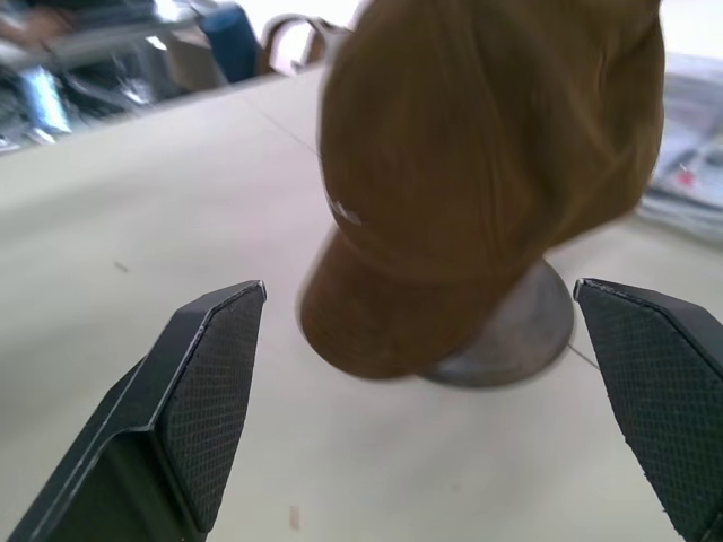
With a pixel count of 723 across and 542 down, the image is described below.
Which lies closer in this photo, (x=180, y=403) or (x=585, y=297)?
(x=180, y=403)

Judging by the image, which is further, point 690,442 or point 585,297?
point 585,297

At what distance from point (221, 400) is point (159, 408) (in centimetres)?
1.7

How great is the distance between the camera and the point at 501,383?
279 millimetres

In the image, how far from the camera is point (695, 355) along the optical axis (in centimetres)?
6.6

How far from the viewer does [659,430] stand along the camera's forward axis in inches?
2.90

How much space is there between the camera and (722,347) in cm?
6.6

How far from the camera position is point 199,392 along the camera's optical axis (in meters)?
0.067

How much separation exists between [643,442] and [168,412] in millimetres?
79

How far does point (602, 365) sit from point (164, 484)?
0.084m

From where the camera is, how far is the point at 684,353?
69 mm

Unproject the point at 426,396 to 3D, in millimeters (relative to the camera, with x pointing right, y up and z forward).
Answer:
(43, -77, 273)

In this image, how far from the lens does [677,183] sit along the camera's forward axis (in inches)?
15.66

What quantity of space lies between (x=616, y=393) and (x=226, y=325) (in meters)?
0.076

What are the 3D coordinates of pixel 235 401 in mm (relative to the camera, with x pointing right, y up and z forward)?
(-22, -24, 81)

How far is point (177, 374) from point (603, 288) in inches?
3.29

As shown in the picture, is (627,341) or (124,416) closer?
(124,416)

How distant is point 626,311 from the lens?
0.278 ft

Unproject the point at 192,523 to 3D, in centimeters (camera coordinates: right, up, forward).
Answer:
(-2.4, -3.7, 6.5)

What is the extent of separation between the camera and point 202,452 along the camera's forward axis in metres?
0.067
